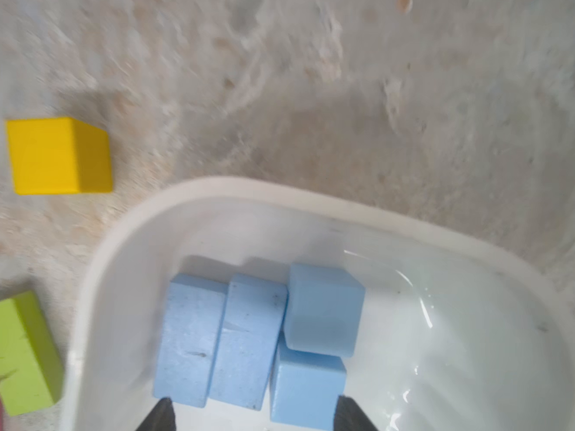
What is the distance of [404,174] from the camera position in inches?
6.14

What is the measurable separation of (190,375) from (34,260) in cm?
10.9

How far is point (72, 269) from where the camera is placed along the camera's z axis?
0.151 meters

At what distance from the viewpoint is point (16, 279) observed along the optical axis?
0.150m

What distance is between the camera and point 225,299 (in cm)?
13.6

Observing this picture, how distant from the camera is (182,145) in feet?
0.493

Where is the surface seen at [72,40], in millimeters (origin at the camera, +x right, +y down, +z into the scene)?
(-110, -83, 145)

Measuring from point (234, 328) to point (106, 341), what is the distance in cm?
5.6

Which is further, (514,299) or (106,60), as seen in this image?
(106,60)

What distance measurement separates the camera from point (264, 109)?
151 mm

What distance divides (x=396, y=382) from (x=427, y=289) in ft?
0.168

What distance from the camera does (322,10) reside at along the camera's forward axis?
150 mm

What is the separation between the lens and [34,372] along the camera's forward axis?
13.9cm

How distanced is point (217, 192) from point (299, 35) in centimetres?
10.0

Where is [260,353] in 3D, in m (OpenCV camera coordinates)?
(-0.014, 0.064, 0.139)

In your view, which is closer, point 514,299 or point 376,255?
point 514,299

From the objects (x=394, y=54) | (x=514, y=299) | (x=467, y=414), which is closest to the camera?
(x=514, y=299)

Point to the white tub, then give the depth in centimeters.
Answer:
(256, 188), 8.8 centimeters
